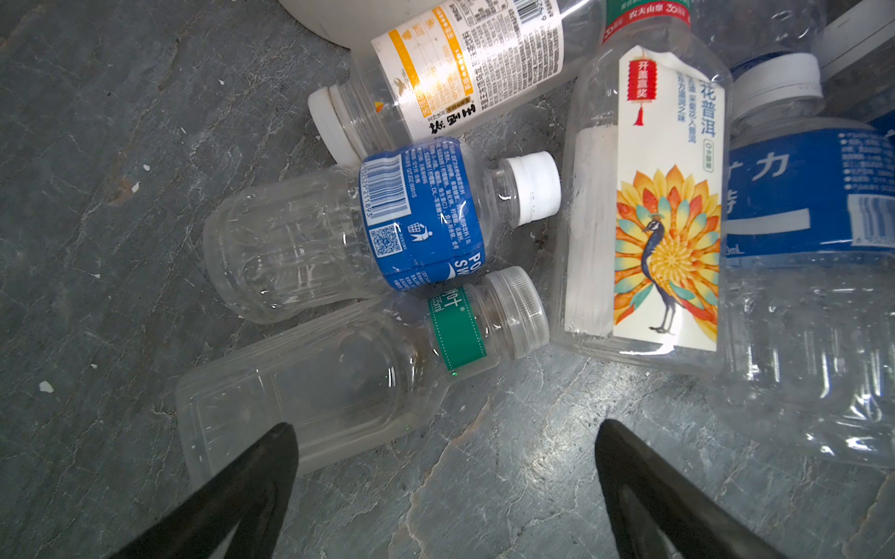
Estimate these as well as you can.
For an arm entering from the right edge of the camera's view, which of the blue-labelled bottle at (x=340, y=234) or the sunflower-label bottle at (x=638, y=239) is first in line? the sunflower-label bottle
With the gripper at the image centre, which of its sides is more likely to bump the sunflower-label bottle at (x=638, y=239), right or left? right
